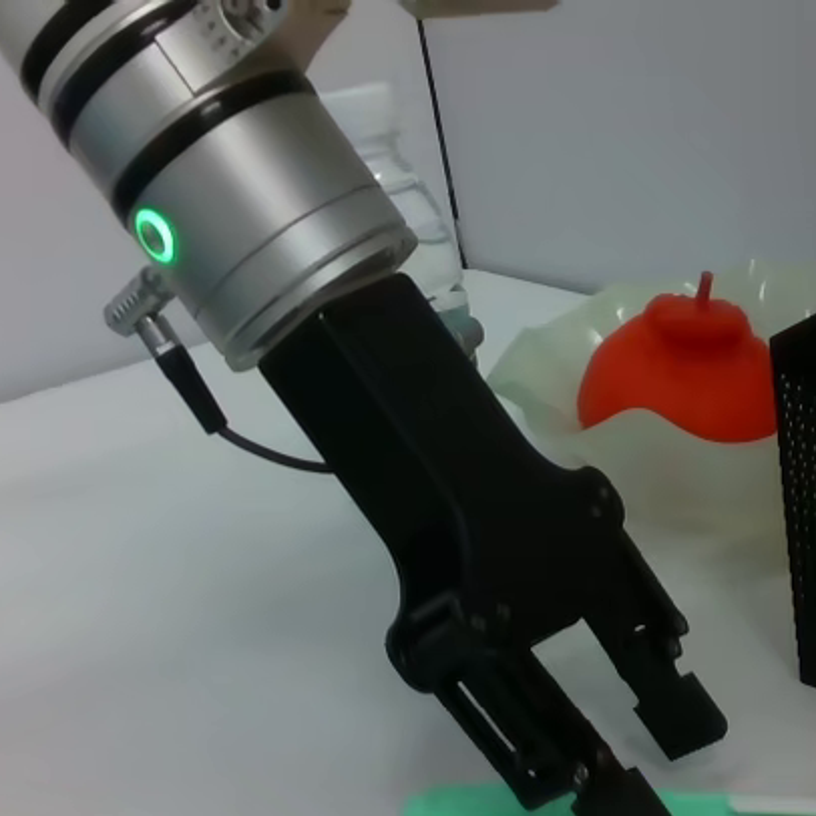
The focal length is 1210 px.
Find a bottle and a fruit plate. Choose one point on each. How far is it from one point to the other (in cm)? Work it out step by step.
Bottle: pixel (366, 115), depth ~ 45.7 cm
Fruit plate: pixel (674, 477), depth ~ 44.9 cm
Difference in the image plane ~ 17.7 cm
Depth difference = 45.7 - 44.9 = 0.8 cm
Straight-line distance = sqrt(difference in the image plane**2 + depth difference**2) = sqrt(17.7**2 + 0.8**2) = 17.7 cm
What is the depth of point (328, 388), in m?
0.262
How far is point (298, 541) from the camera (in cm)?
53.2
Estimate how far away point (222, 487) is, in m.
0.611
